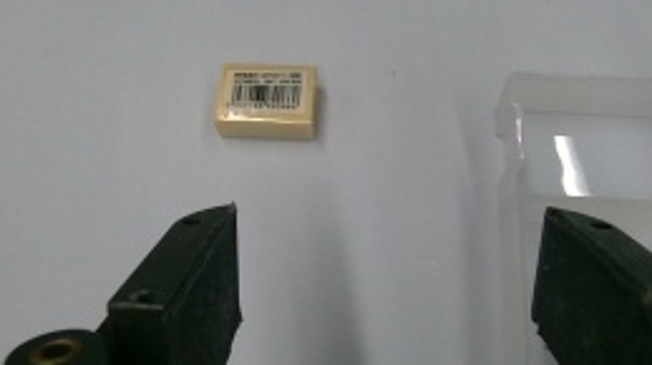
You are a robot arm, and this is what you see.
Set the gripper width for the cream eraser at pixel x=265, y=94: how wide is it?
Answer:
3 cm
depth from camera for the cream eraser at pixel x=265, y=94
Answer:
18 cm
